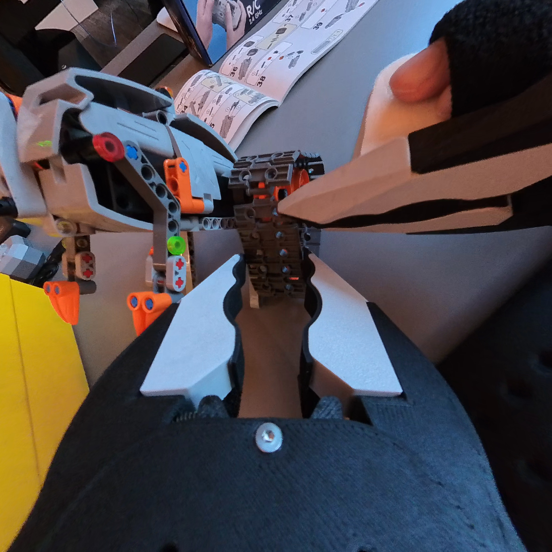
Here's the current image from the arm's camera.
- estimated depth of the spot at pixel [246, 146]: 25.6cm.
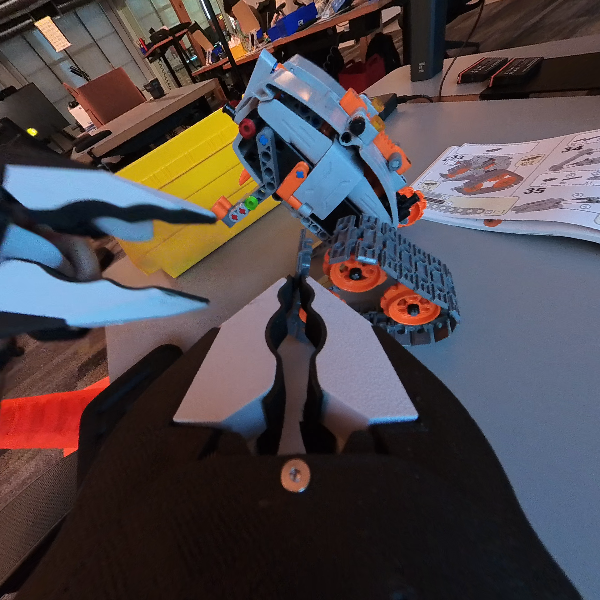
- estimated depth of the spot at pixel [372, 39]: 234.7cm.
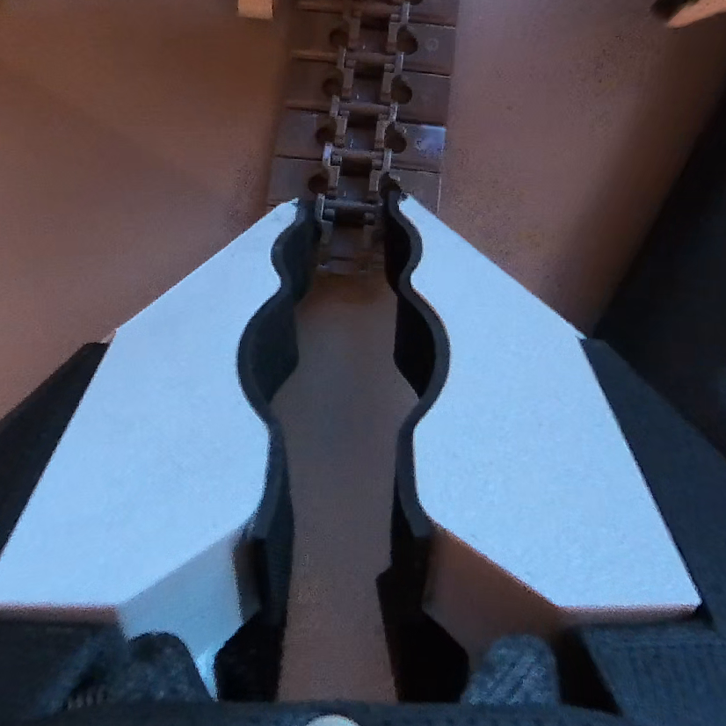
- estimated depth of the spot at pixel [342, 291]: 16.3cm.
